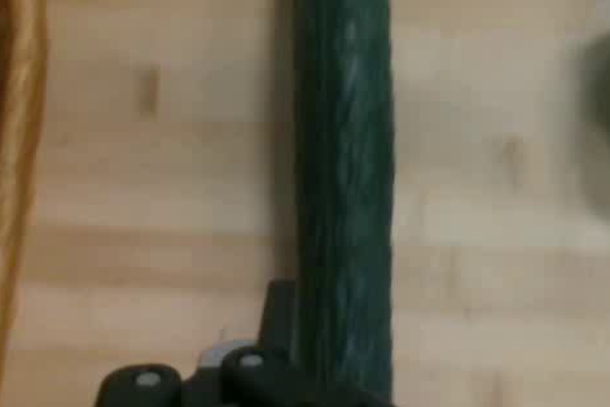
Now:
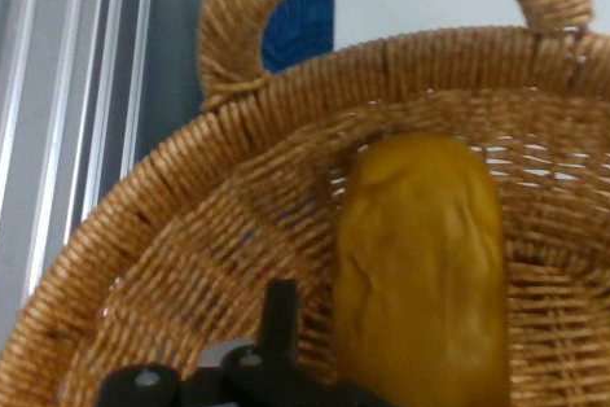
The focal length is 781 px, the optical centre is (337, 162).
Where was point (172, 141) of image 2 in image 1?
out of view
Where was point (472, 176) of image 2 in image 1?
out of view
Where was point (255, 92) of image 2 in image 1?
out of view
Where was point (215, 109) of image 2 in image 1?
out of view
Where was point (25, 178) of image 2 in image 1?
out of view
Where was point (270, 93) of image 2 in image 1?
out of view
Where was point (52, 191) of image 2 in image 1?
out of view
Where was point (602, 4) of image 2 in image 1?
out of view
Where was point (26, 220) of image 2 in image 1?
out of view
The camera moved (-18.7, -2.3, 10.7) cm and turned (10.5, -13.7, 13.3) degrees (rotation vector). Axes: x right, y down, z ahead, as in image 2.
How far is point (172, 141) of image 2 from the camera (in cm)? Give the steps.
In image 1: out of view, so can't triangulate
Depth ≈ 22.2 cm
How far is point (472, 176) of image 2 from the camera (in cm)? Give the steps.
In image 1: out of view, so can't triangulate
Depth ≈ 21.6 cm
